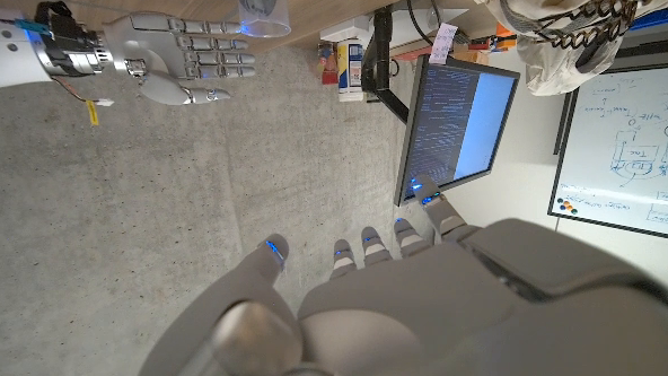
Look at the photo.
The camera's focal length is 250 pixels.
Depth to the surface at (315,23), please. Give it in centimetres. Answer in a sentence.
The surface at (315,23) lies at roughly 66.6 cm from the camera.
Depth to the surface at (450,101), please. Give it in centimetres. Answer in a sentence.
The surface at (450,101) lies at roughly 72.8 cm from the camera.
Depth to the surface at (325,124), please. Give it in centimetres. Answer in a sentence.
The surface at (325,124) lies at roughly 124.6 cm from the camera.
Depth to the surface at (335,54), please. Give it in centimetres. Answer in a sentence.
The surface at (335,54) lies at roughly 105.7 cm from the camera.
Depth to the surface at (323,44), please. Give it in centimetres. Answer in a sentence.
The surface at (323,44) lies at roughly 102.7 cm from the camera.
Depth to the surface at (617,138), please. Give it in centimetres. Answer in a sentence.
The surface at (617,138) lies at roughly 137.6 cm from the camera.
